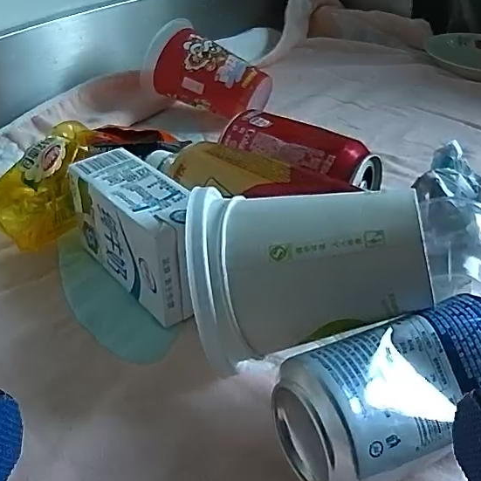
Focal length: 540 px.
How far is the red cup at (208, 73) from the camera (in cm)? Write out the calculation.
Physical size ≈ 6.9 cm
Opposite edges: (188, 106), (225, 47)
Size in pixels = √((225 − 188)² + (106 − 47)²) = 70 px
Depth = focal length × physical size / size in pixels = 540 × 6.9 / 70 = 53.2 cm
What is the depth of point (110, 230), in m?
0.312
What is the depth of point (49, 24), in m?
0.497
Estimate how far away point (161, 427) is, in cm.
24.4
